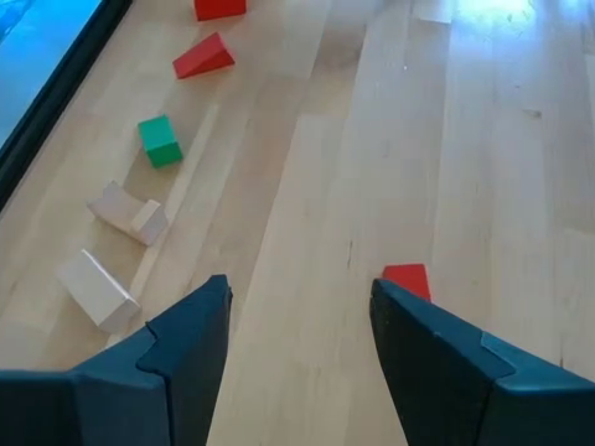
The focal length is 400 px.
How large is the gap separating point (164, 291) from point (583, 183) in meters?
0.387

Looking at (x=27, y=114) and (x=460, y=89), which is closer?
(x=27, y=114)

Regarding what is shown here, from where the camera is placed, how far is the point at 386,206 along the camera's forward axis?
367 mm

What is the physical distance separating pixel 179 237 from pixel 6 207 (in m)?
0.170

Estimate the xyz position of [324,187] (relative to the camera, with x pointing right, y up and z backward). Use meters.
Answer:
(0.024, 0.032, -0.374)

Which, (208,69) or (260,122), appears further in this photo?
(208,69)

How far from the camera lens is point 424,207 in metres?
0.368

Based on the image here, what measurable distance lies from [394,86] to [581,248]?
0.232m

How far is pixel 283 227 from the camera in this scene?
353mm

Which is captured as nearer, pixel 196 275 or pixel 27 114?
pixel 196 275

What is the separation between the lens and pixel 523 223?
1.194 feet

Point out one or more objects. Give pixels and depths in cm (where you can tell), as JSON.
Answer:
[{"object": "red wedge", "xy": [205, 56], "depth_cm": 43.4}, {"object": "red block", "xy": [407, 281]}, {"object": "green cube", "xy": [160, 139], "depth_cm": 37.0}]

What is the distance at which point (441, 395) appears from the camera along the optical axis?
7.2cm

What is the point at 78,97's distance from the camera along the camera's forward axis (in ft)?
1.377

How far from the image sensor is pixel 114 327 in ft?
0.969

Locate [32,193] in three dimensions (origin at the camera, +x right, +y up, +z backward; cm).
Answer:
(-25.1, 2.8, -35.9)

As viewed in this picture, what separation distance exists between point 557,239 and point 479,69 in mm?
208

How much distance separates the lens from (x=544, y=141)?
40.9 centimetres
